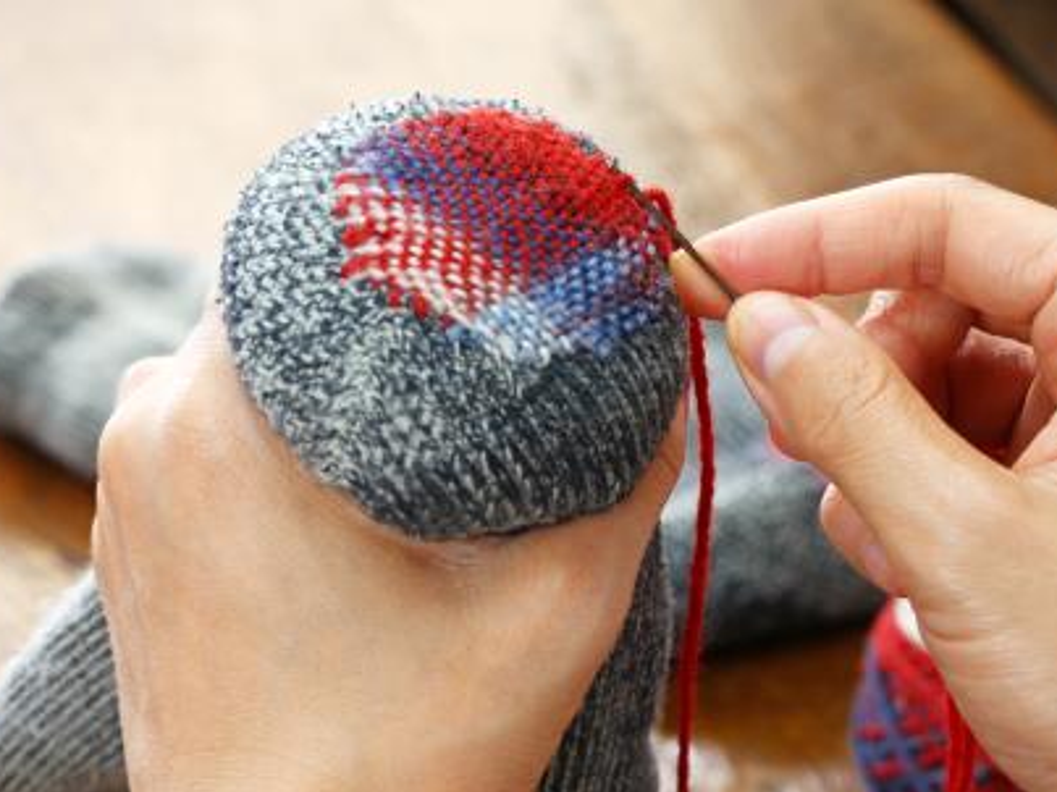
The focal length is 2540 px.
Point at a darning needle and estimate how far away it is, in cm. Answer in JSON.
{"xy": [683, 242], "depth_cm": 44.1}
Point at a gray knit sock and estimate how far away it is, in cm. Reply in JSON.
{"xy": [156, 318], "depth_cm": 63.8}
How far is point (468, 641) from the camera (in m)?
0.420
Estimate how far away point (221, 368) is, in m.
0.430
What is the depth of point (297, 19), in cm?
76.6
